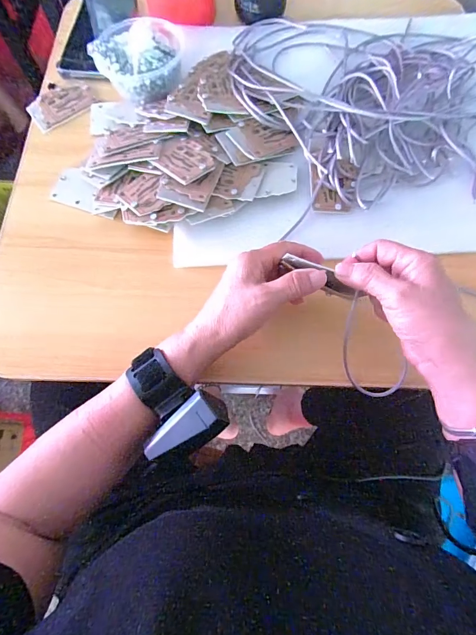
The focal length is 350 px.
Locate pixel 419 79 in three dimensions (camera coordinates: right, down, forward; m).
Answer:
(0.217, -0.284, 0.415)

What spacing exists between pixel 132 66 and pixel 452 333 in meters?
0.45

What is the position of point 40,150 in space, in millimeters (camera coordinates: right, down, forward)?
(-247, -207, 432)

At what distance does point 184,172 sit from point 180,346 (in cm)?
19.0

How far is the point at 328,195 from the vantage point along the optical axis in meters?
0.39

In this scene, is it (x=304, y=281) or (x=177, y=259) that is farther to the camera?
(x=177, y=259)

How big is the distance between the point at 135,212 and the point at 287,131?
0.20m

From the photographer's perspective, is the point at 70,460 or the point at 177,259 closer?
the point at 70,460

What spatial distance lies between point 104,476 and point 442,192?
1.490 feet

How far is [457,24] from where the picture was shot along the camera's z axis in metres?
0.51

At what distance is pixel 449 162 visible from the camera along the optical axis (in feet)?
1.32

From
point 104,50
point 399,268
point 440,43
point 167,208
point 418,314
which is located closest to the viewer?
point 418,314

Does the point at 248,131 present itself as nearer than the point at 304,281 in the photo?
No

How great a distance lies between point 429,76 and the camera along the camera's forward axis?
0.42m

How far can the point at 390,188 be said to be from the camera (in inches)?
15.45

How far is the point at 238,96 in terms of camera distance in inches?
16.27

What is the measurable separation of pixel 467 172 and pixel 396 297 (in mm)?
250

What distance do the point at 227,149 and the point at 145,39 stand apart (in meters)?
0.17

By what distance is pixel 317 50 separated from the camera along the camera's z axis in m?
0.47

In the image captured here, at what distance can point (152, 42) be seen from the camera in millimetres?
409

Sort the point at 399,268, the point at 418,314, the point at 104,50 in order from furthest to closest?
the point at 104,50
the point at 399,268
the point at 418,314

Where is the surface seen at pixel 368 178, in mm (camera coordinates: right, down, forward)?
(148, -158, 394)

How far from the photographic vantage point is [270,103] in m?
0.41
